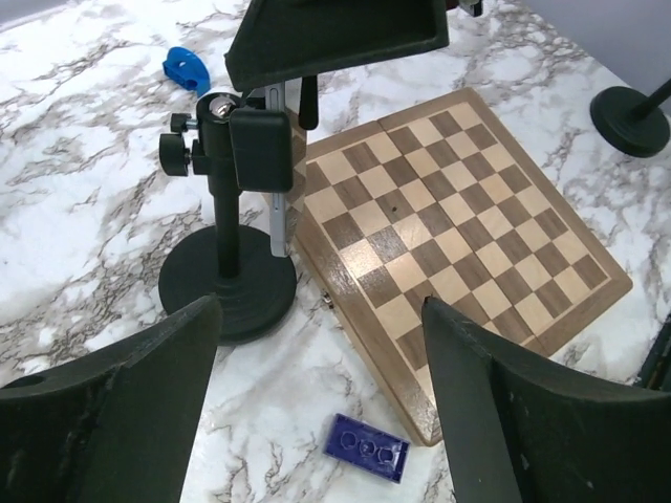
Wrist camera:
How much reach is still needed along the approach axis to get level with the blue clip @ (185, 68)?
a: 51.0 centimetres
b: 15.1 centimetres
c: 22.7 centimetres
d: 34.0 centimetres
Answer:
d
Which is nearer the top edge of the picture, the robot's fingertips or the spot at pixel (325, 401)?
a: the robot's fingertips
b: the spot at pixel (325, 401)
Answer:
a
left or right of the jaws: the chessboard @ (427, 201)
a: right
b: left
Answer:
a
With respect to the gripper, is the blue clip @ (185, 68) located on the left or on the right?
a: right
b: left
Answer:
b
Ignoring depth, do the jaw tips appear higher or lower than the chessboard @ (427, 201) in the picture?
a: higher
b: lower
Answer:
b
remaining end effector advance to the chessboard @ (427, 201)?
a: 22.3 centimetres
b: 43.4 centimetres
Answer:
a
